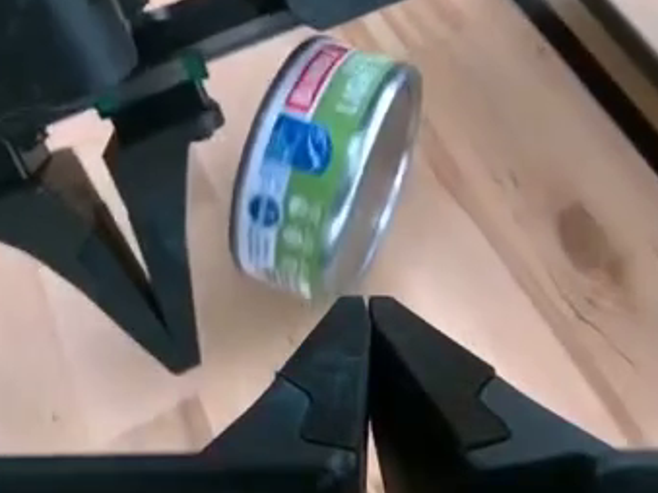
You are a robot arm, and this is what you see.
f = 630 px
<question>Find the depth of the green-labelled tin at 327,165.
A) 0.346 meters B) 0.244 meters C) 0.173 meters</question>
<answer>C</answer>
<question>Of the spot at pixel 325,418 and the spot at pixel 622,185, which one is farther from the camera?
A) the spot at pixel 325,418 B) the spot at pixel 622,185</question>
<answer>B</answer>
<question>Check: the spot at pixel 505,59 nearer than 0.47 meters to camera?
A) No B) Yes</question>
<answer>B</answer>
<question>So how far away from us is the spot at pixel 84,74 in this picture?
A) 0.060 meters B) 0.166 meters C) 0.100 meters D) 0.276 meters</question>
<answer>C</answer>
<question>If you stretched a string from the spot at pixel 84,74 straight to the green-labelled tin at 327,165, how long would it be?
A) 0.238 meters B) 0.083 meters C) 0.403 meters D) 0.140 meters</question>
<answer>B</answer>
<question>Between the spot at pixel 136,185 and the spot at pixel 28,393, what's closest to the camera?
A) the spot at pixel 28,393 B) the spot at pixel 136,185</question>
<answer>B</answer>
